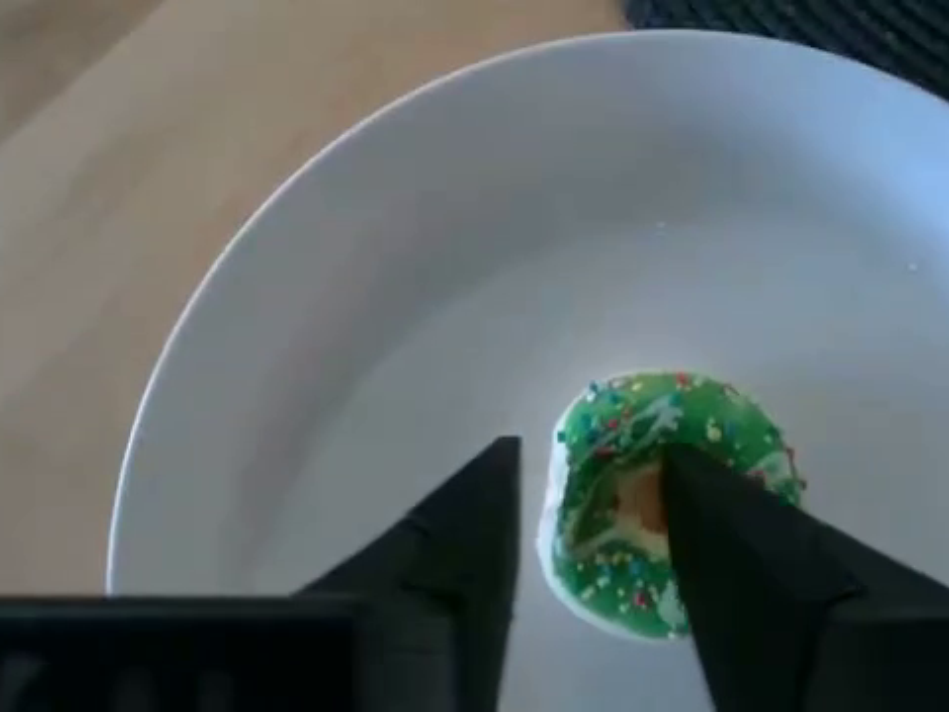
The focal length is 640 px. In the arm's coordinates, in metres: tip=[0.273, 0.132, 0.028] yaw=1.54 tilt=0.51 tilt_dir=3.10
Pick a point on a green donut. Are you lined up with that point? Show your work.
Green donut: pixel (641, 412)
Going straight down, the gripper lands at: (604, 473)
Offset right in the picture ≈ 0.007 m
Offset up in the picture ≈ 0.011 m
Picture right, in the arm's axes = (cos(yaw), sin(yaw)) = (cos(1.54), sin(1.54)) = (0.031, 1.000)
Picture up, in the arm's axes = (-sin(yaw), cos(yaw)) = (-1.000, 0.031)
Move = offset right × picture right + offset up × picture up = 0.007 × (0.031, 1.000) + 0.011 × (-1.000, 0.031) = (-0.011, 0.007) m
Goal = tip + move = (0.273, 0.132) + (-0.011, 0.007) = (0.262, 0.139) m
Length of the move = √((-0.011)² + 0.007²) = 0.013 m
Lined up (within 0.02 m)? 0.013 < 0.02, so yes
